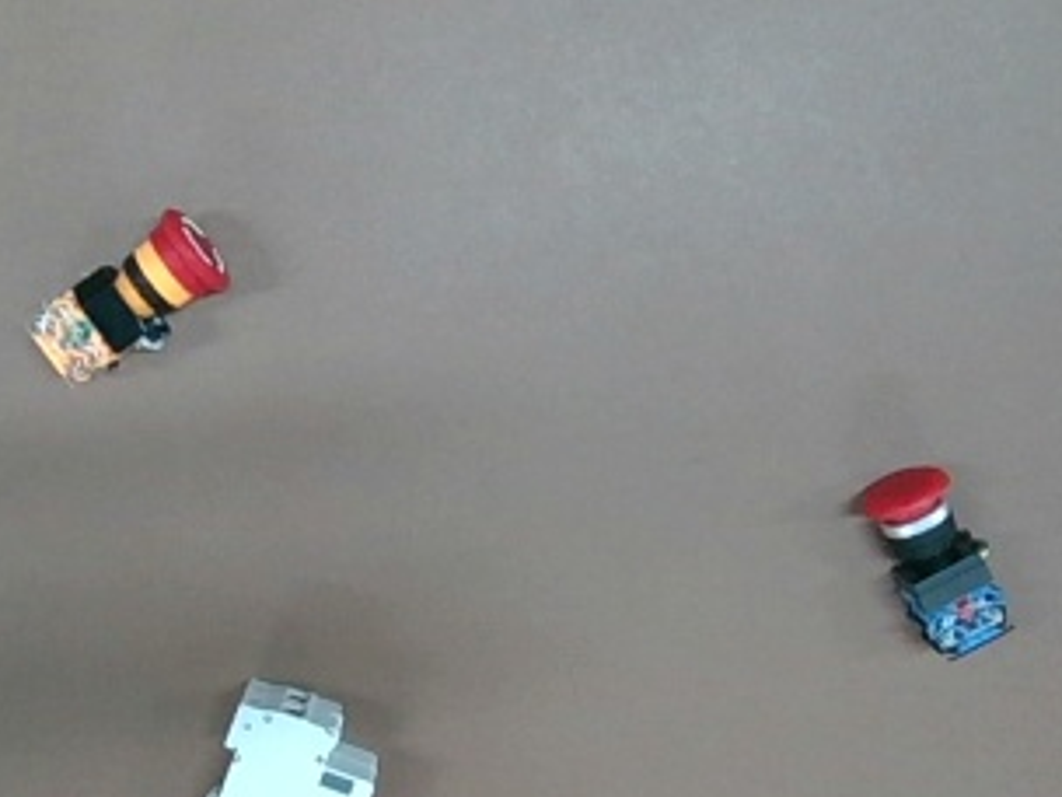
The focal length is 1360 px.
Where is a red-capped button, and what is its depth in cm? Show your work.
Pixel: (906, 498)
Edges: (863, 503), (949, 490)
Size in pixels = sqrt((949 - 863)^2 + (503 - 490)^2) = 87 px
True size ≈ 3.6 cm
Distance from the camera = focal length * true size / size in pixels = 1360 * 3.6 / 87 = 56.3 cm
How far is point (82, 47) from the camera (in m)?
0.55
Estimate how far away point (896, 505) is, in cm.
56.7
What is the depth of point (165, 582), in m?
0.59
